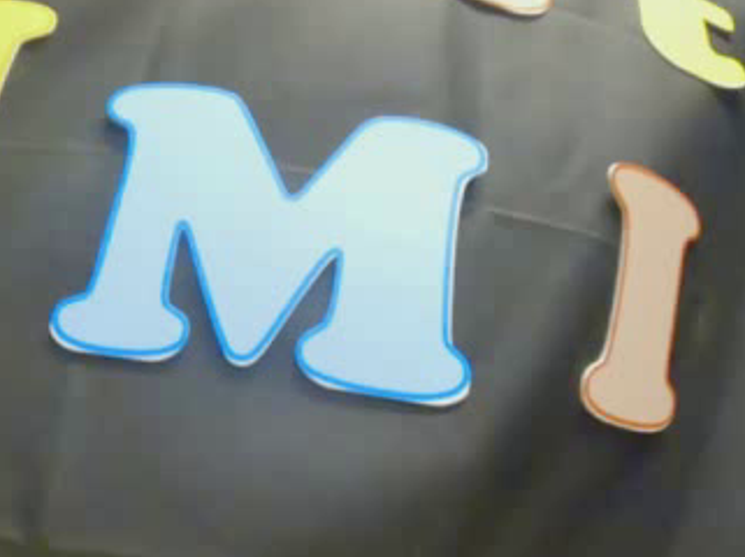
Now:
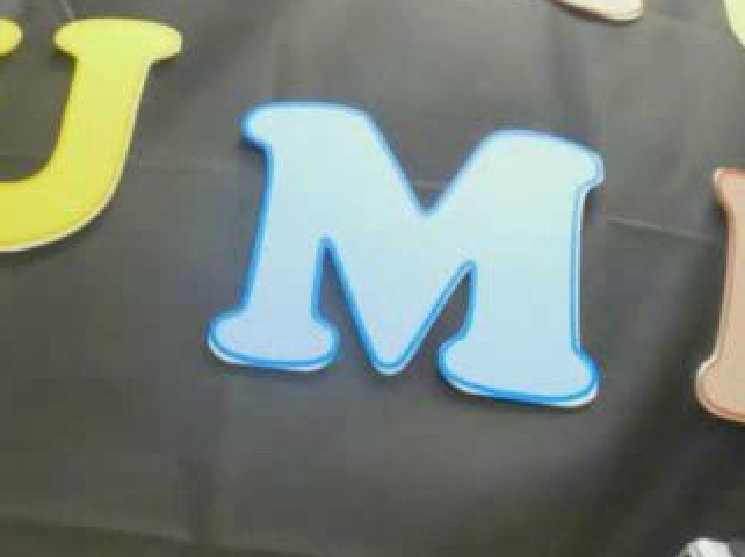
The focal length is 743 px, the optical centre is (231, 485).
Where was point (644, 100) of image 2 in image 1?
[539, 94]
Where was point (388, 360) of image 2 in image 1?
[241, 351]
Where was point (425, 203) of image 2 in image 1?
[293, 187]
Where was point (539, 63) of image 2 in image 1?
[431, 53]
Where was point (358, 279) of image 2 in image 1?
[214, 265]
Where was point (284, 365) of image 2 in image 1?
[129, 354]
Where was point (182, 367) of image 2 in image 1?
[24, 355]
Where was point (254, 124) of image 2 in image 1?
[119, 104]
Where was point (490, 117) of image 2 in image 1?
[371, 103]
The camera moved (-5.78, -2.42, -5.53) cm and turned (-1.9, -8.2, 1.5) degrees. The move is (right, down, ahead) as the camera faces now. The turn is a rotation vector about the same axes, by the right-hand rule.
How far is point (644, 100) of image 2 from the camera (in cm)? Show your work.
Match in image 1: (539, 94)
Lens distortion: too large to triangulate
Depth ≈ 73.4 cm
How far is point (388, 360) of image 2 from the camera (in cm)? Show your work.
Match in image 1: (241, 351)
Lens distortion: too large to triangulate
Depth ≈ 76.0 cm
